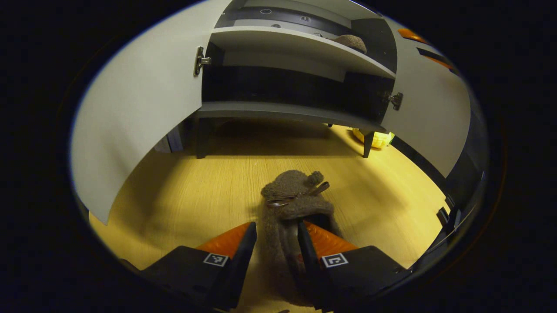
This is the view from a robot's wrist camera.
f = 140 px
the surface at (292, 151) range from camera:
35 cm
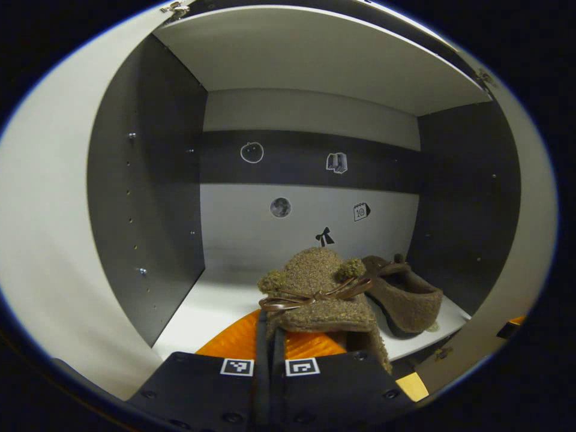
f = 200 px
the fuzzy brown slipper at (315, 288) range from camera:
13 cm
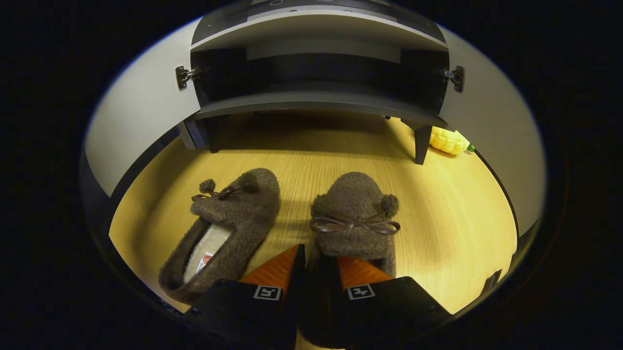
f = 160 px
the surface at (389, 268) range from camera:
9 cm
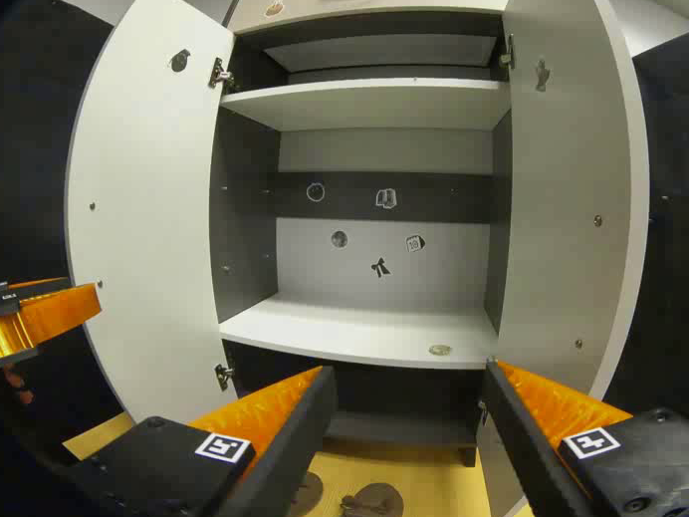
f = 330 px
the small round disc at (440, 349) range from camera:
47 cm
